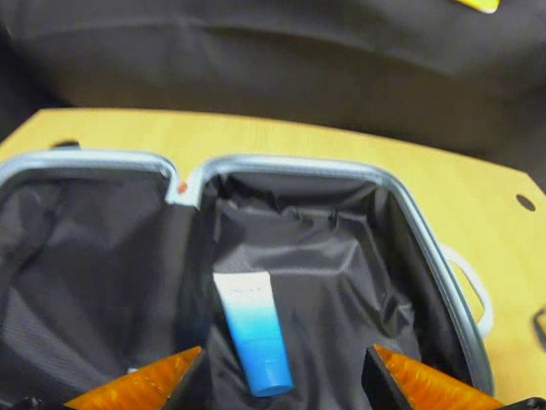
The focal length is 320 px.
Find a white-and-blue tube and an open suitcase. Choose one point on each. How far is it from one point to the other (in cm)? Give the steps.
White-and-blue tube: pixel (254, 333), depth ≈ 21.4 cm
Open suitcase: pixel (60, 279), depth ≈ 19.5 cm
Offset in the image plane ≈ 15.9 cm
Depth offset = 21.4 - 19.5 = 1.9 cm
Total distance = sqrt(offset in the image plane^2 + depth offset^2) = sqrt(15.9^2 + 1.9^2) = 16.0 cm
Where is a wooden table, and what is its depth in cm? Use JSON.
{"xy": [354, 143], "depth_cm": 51.8}
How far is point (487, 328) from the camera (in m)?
0.293
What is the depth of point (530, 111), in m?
0.482
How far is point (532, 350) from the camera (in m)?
0.276
